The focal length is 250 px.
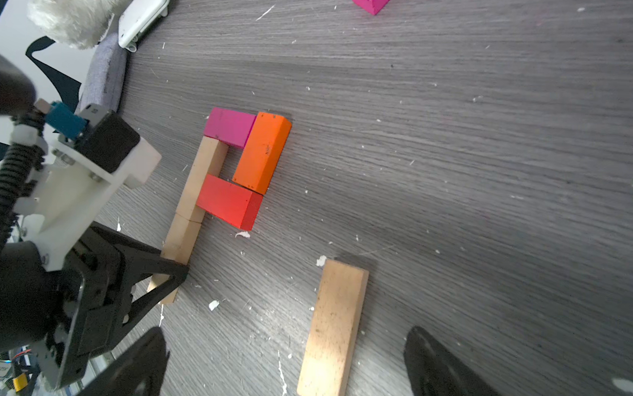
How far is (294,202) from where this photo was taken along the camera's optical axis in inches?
7.66

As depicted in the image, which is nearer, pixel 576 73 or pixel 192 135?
pixel 576 73

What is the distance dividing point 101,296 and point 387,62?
9.32 inches

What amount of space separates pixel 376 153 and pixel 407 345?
0.359ft

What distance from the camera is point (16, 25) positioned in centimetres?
40.2

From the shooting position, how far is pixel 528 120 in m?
0.144

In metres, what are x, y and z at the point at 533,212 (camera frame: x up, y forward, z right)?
(-0.006, 0.136, 0.104)

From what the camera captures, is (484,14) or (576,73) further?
(484,14)

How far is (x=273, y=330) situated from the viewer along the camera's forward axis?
180mm

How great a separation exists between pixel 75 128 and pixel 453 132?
0.218 m

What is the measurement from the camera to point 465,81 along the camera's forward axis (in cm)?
16.2

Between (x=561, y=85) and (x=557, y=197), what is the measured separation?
2.14 inches

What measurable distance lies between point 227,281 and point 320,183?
0.357 ft

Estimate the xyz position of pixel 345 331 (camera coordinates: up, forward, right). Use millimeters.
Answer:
(-69, 145, 15)

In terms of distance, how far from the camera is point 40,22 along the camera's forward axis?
30.2cm

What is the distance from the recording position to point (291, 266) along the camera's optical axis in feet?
0.605

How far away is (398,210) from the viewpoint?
0.530 feet

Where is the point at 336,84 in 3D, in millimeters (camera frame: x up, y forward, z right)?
(84, 201, 14)

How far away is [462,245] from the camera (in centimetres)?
14.4

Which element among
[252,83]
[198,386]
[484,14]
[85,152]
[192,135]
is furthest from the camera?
[192,135]

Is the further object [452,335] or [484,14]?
[484,14]

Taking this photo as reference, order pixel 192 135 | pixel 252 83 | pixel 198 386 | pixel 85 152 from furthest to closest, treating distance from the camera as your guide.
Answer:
pixel 192 135
pixel 252 83
pixel 198 386
pixel 85 152

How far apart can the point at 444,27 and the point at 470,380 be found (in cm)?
18.5
